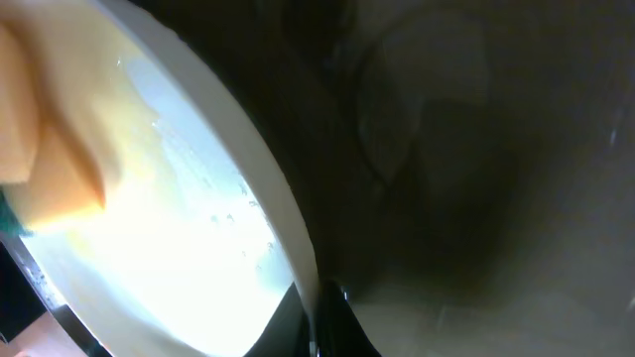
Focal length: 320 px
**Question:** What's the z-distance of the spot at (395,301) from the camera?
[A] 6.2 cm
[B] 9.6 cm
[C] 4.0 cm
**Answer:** B

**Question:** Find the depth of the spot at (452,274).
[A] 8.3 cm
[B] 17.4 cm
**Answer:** A

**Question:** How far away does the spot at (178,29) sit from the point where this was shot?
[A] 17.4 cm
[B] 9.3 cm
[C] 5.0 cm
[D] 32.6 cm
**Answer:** B

